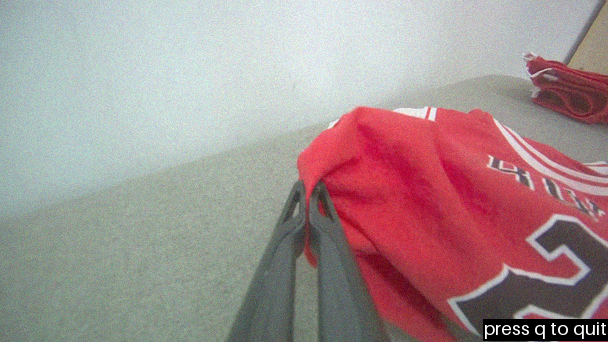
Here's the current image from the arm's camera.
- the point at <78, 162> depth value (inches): 13
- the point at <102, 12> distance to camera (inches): 10
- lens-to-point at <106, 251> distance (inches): 7
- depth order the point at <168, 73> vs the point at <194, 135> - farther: point at <194, 135>
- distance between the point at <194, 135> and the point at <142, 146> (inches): 3
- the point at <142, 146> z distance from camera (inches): 14
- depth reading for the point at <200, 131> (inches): 15
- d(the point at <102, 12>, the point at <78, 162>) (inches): 8
